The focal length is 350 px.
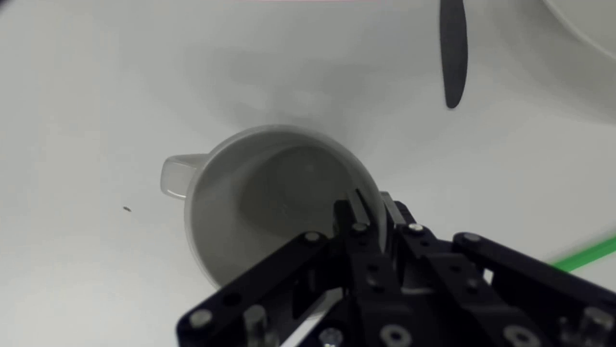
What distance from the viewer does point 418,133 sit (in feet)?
0.824

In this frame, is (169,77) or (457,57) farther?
(169,77)

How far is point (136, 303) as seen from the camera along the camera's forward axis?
0.971 feet

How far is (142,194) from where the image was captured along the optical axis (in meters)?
0.284

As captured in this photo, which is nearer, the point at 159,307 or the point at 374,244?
the point at 374,244

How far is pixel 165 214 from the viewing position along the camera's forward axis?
0.283m

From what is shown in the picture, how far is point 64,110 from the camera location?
0.931 feet

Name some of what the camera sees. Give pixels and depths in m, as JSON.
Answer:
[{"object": "white mug", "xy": [284, 193], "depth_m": 0.256}]

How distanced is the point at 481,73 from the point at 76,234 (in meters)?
0.339

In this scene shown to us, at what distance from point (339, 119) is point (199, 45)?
0.118 meters

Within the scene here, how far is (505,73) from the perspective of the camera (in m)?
0.239

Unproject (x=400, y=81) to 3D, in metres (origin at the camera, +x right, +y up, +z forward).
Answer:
(0.064, 0.066, 0.249)

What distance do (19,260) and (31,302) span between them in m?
0.038

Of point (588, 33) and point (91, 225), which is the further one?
point (91, 225)

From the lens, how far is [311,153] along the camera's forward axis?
0.254m

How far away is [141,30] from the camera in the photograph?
0.268m

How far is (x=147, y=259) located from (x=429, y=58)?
0.267 meters

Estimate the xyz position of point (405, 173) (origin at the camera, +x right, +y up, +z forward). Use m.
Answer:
(0.070, 0.001, 0.256)
